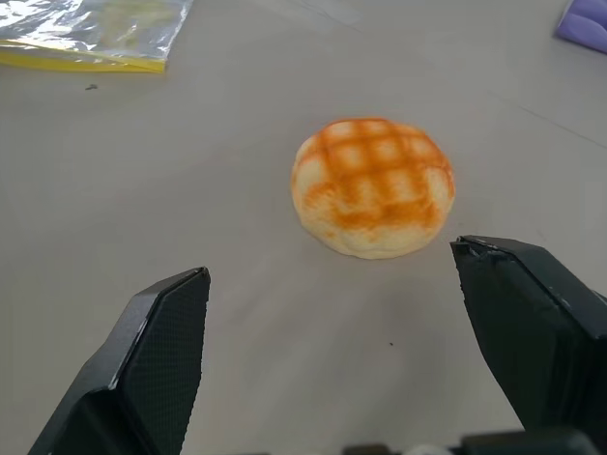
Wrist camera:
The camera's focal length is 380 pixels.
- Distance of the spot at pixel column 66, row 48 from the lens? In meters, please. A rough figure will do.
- roughly 0.28 meters
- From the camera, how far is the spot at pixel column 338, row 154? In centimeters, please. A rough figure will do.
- roughly 19 centimeters
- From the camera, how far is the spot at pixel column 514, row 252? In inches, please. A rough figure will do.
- roughly 3 inches
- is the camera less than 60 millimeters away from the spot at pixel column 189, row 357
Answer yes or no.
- no
